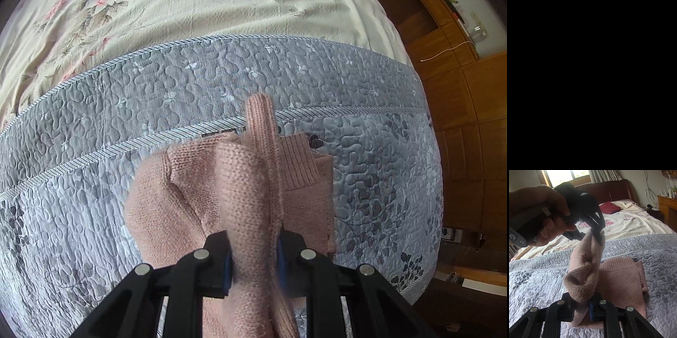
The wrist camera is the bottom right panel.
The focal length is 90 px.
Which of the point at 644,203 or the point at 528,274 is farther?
the point at 644,203

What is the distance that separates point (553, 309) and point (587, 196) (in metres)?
0.172

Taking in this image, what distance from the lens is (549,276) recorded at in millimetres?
435

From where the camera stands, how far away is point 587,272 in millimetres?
103

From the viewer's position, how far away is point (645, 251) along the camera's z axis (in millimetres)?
361

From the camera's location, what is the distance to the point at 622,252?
0.426 meters

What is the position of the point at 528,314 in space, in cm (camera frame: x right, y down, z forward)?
(-5.0, 4.8, 4.4)

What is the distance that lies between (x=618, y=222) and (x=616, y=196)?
1.010 m

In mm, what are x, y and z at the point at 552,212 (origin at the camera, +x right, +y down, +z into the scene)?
(-56, -62, 107)

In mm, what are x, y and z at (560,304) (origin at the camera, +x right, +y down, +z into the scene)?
(-28, 46, 67)

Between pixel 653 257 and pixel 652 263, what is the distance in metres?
0.032

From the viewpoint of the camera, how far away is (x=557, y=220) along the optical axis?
0.109 m

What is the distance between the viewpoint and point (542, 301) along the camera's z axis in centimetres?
29.4

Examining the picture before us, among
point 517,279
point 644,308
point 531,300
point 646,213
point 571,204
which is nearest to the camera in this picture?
point 571,204

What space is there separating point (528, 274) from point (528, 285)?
3.88 inches

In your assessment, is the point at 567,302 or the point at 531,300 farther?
the point at 531,300

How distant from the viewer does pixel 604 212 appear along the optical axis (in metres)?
1.090

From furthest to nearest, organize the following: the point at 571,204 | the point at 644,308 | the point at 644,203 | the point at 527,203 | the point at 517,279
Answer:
the point at 644,203
the point at 517,279
the point at 644,308
the point at 571,204
the point at 527,203

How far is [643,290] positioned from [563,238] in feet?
2.446

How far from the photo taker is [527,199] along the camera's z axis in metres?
0.064

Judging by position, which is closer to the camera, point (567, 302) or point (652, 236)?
point (567, 302)

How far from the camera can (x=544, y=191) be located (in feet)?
0.259

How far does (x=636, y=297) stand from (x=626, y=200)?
154.9cm
